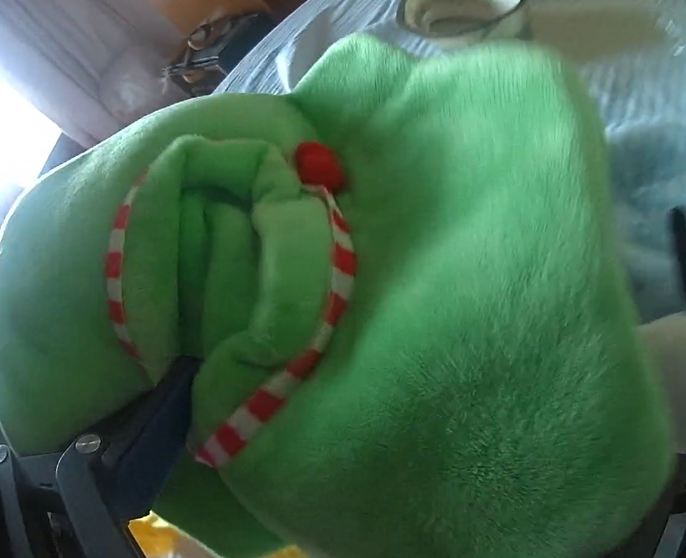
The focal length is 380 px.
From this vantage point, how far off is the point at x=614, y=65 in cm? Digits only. 16.2
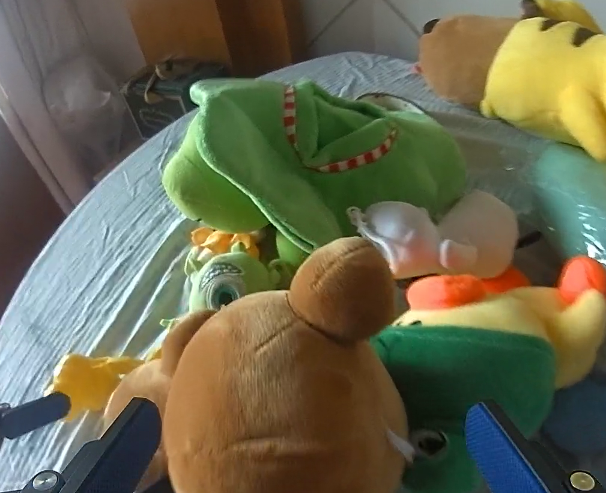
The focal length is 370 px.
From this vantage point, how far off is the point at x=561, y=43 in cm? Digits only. 21.7
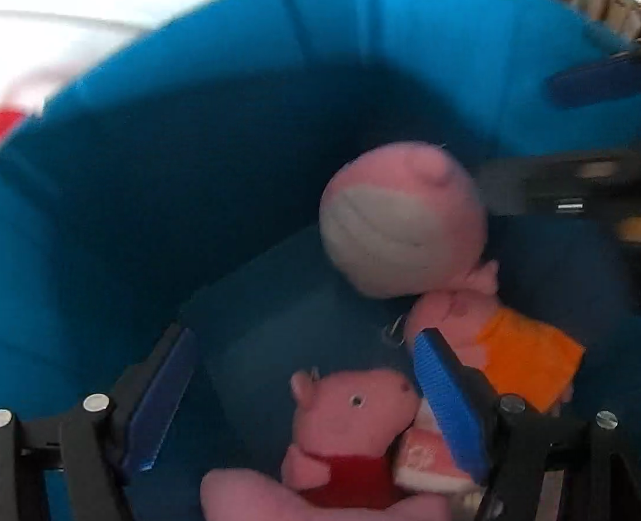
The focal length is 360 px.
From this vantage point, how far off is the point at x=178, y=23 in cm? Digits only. 19.5
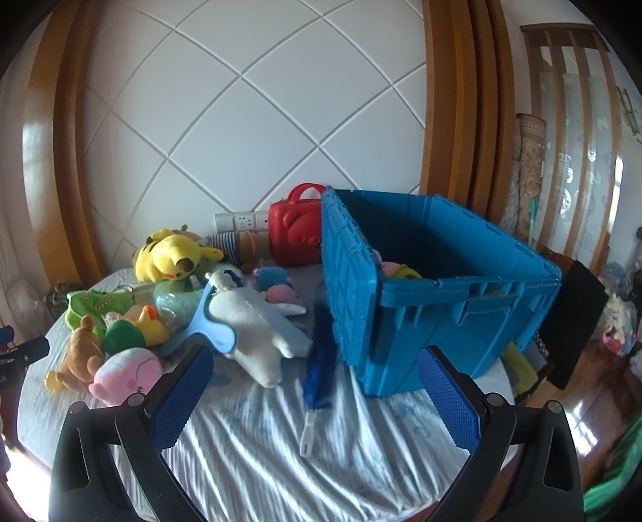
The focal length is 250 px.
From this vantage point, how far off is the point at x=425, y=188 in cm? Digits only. 90.5
